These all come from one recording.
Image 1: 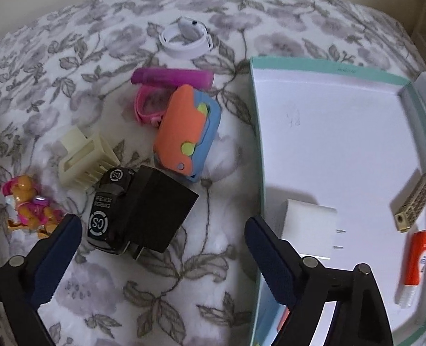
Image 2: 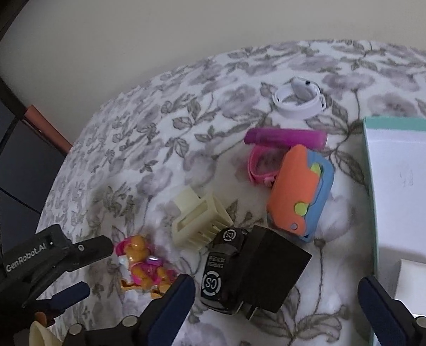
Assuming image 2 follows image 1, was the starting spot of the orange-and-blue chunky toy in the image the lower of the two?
No.

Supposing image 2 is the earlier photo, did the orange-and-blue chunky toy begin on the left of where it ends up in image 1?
No.

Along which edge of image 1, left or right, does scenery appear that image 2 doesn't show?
Right.

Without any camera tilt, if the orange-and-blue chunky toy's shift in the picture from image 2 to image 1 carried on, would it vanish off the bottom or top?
Top.

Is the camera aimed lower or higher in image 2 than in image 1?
Higher.

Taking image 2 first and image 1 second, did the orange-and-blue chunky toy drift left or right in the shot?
Left.

